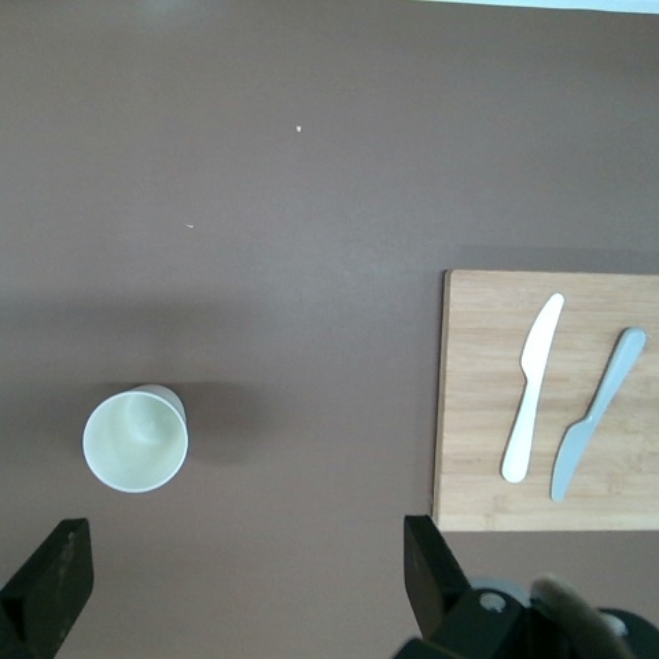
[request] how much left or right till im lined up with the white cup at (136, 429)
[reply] 11.5 cm to the left
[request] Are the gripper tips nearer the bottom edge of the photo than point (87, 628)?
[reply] no
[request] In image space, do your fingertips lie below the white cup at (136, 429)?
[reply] yes
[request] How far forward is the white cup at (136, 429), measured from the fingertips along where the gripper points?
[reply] 30.4 cm
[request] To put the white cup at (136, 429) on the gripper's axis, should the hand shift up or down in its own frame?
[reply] down
